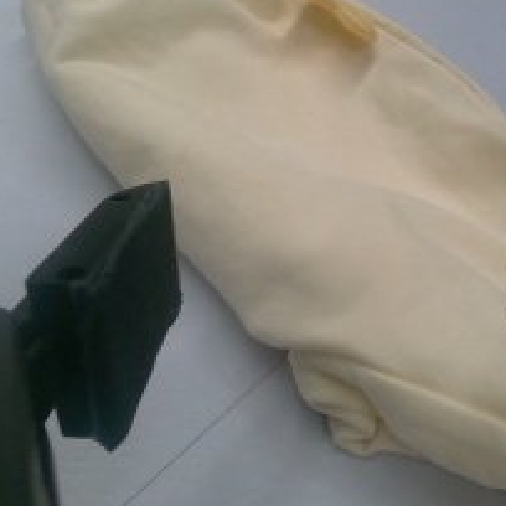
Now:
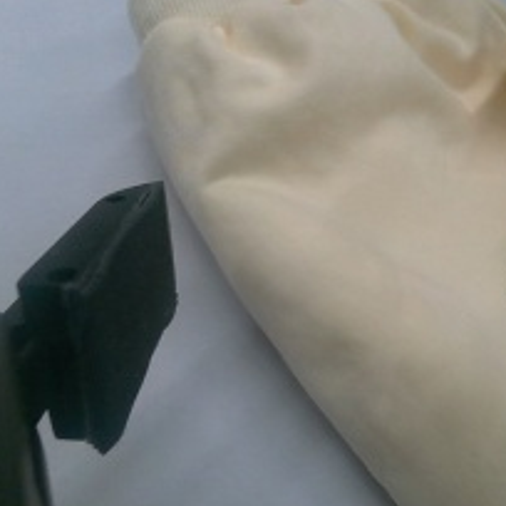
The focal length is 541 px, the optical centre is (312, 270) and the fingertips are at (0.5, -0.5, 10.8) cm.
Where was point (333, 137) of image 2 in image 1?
[153, 38]
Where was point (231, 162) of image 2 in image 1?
[75, 49]
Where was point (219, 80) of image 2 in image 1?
out of view
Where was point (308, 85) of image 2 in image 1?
out of view
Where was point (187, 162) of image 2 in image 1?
[46, 54]
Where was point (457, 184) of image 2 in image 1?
[260, 79]
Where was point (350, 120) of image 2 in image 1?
[166, 27]
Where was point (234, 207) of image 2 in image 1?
[80, 79]
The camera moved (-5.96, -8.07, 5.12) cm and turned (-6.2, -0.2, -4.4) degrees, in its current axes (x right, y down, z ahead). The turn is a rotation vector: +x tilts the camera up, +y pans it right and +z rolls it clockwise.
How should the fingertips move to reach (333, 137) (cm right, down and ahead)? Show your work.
Match in image 1: (153, 38)
Lens distortion: small
Without the rotation = (153, 38) rotated by (6.2, 0.2, 4.4) degrees = (168, -47)
Shift in y = -47 - 137 = -184 px
Pixels from centre = -47 - 270 = -317 px
Depth = (focal length * move down - pixels from centre * move ahead) / shift = (541 * (-8.07) - (-317) * 5.12) / (-184) = (-4365.87 - (-1623.04)) / (-184) = -2742.83 / (-184) = 14.9 cm
Right of the camera = (x - centre x) * depth / focal length = (333 - 312) * 14.9 / 541 = 0.6 cm
Down from the camera = (y - centre y) * depth / focal length = (137 - 270) * 14.9 / 541 = -3.7 cm
From the fingertips = (right, down, depth) - fingertips = (0.6, -3.7, 14.9) - (0.5, -0.5, 10.8) = (0.1, -3.2, 4.1) cm
Between the fingers? no
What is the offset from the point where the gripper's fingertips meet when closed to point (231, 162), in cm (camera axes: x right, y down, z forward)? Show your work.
Match in image 1: (75, 49)
Lens distortion: small
Without the rotation = (75, 49) rotated by (6.2, 0.2, 4.4) degrees = (85, -41)
Shift in y = -41 - 162 = -203 px
Pixels from centre = -41 - 270 = -311 px
Depth = (focal length * move down - pixels from centre * move ahead) / shift = (541 * (-8.07) - (-311) * 5.12) / (-203) = (-4365.87 - (-1592.32)) / (-203) = -2773.55 / (-203) = 13.7 cm
Right of the camera = (x - centre x) * depth / focal length = (231 - 312) * 13.7 / 541 = -2.1 cm
Down from the camera = (y - centre y) * depth / focal length = (162 - 270) * 13.7 / 541 = -2.7 cm
From the fingertips = (right, down, depth) - fingertips = (-2.1, -2.7, 13.7) - (0.5, -0.5, 10.8) = (-2.6, -2.2, 2.9) cm
Between the fingers? no
